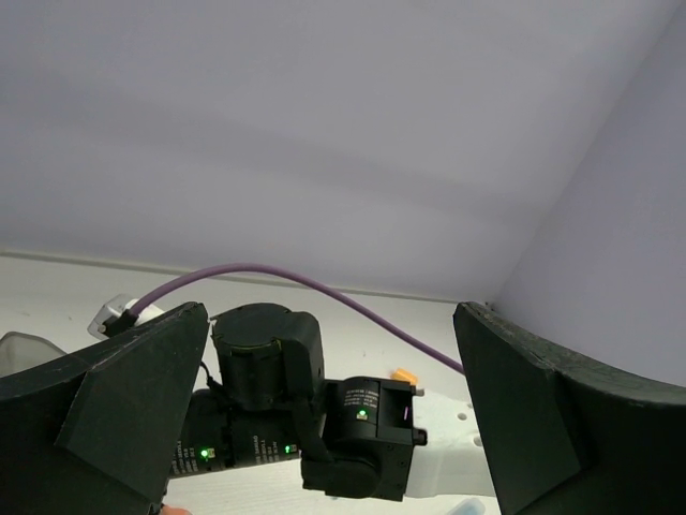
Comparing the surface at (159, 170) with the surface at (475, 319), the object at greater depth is the surface at (159, 170).
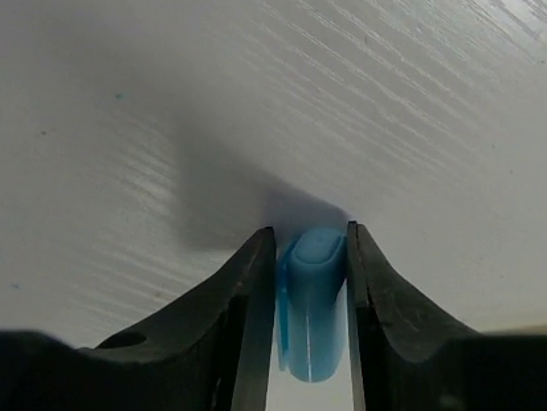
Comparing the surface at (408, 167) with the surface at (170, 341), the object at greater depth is the surface at (408, 167).
